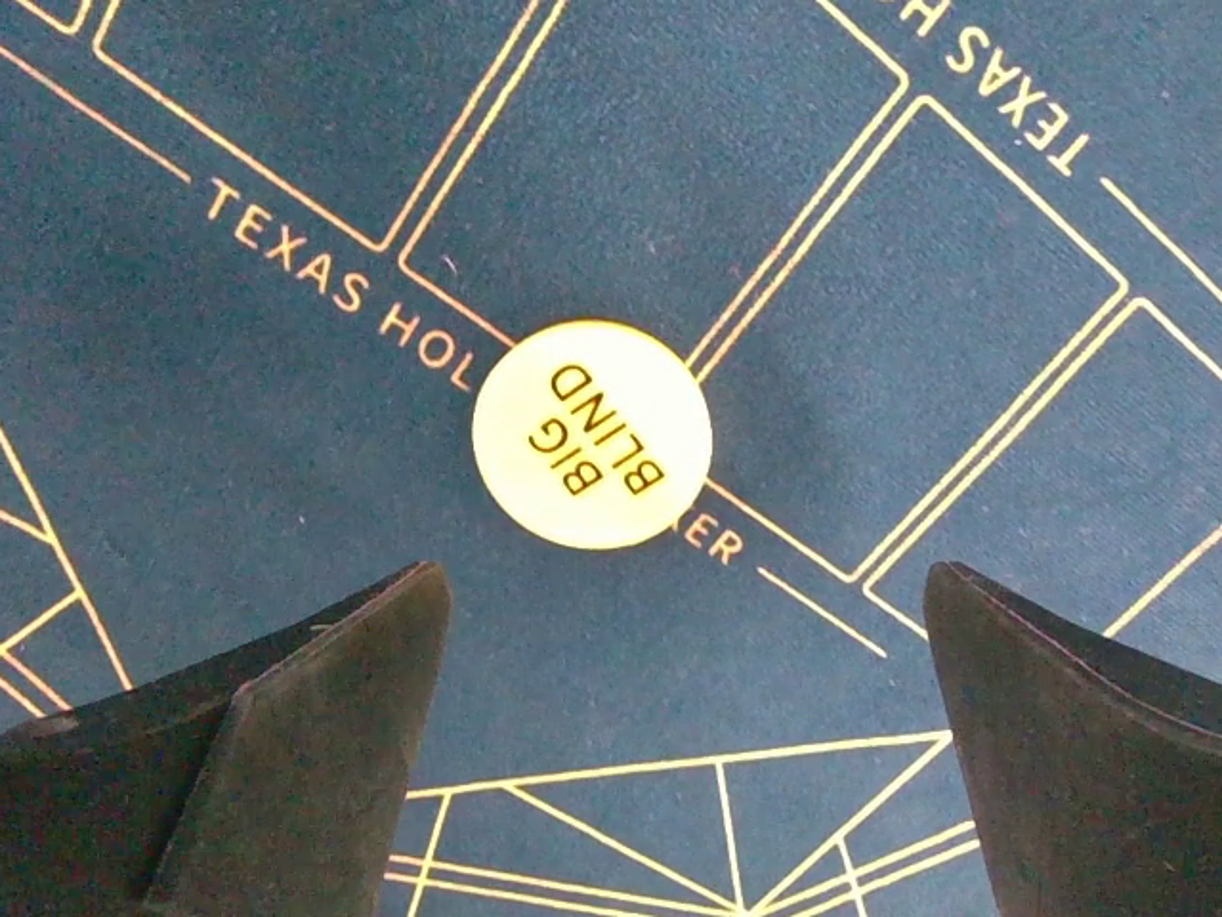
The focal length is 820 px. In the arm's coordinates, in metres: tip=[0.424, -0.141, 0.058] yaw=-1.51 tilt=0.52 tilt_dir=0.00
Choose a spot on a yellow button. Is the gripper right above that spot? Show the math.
Yellow button: pixel (589, 434)
Going straight down, the gripper lands at: (687, 496)
Error right in the picture ≈ -0.021 m
Error up in the picture ≈ 0.014 m
Picture right, in the arm's axes = (cos(yaw), sin(yaw)) = (cos(-1.51), sin(-1.51)) = (0.061, -0.998)
Picture up, in the arm's axes = (-sin(yaw), cos(yaw)) = (0.998, 0.061)
Move = error right × picture right + error up × picture up = -0.021 × (0.061, -0.998) + 0.014 × (0.998, 0.061) = (0.013, 0.022) m
Target = tip + move = (0.424, -0.141) + (0.013, 0.022) = (0.437, -0.119) m
Distance to move = √(0.013² + 0.022²) = 0.026 m
Lined up (within 0.02 m)? 0.026 ≥ 0.02, so no
